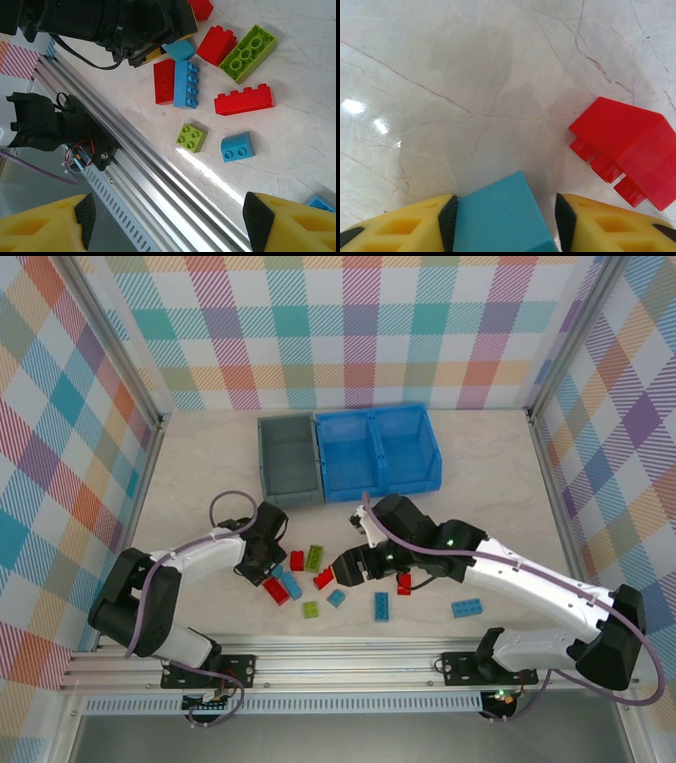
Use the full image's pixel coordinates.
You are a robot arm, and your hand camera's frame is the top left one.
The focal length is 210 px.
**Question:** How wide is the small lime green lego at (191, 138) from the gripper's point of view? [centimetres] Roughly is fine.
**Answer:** 3 cm

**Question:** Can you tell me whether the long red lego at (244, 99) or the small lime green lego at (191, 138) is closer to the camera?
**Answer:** The long red lego

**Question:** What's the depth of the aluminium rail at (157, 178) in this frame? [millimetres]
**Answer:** 335 mm

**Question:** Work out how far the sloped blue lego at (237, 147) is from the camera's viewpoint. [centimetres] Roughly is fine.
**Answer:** 24 cm

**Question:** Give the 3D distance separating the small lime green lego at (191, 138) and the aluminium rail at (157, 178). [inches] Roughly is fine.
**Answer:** 4 in

